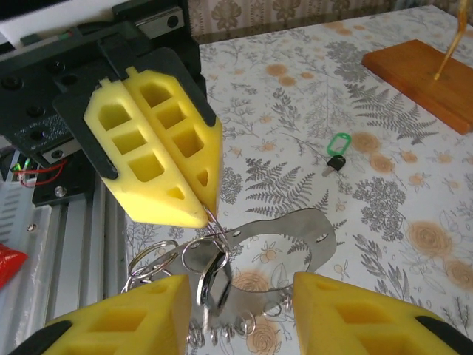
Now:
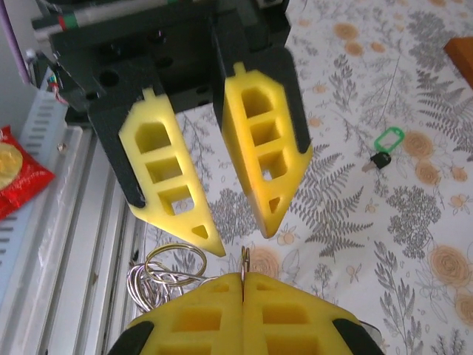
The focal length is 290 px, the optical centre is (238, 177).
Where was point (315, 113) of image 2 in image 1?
[267, 139]
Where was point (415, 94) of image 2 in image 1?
[350, 103]
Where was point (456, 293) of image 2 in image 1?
[444, 262]
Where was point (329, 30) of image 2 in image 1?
[262, 72]
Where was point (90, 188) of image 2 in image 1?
[66, 259]
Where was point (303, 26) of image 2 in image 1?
[239, 74]
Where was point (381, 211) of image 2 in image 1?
[351, 206]
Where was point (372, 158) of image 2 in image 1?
[328, 163]
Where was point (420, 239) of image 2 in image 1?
[394, 222]
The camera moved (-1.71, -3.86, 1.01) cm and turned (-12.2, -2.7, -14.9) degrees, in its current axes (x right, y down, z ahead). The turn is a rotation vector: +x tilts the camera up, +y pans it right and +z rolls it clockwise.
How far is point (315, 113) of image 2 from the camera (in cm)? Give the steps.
In image 1: (267, 139)
Lens distortion: small
Corrected for the turn = (267, 139) rotated by (12.2, 2.7, 14.9) degrees = (300, 85)
Disparity in y = 85 - 113 = -28 px
Pixels from centre = 85 - 177 = -92 px
Depth = (focal length * move down - pixels from centre * move ahead) / disparity = (290 * (-3.86) - (-92) * 1.01) / (-28) = (-1119.4 - (-92.92)) / (-28) = -1026.48 / (-28) = 36.7 cm
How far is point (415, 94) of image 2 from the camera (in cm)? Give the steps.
In image 1: (350, 103)
Lens distortion: small
Corrected for the turn = (350, 103) rotated by (12.2, 2.7, 14.9) degrees = (400, 68)
Disparity in y = 68 - 94 = -26 px
Pixels from centre = 68 - 177 = -109 px
Depth = (focal length * move down - pixels from centre * move ahead) / disparity = (290 * (-3.86) - (-109) * 1.01) / (-26) = (-1119.4 - (-110.09)) / (-26) = -1009.31 / (-26) = 38.8 cm
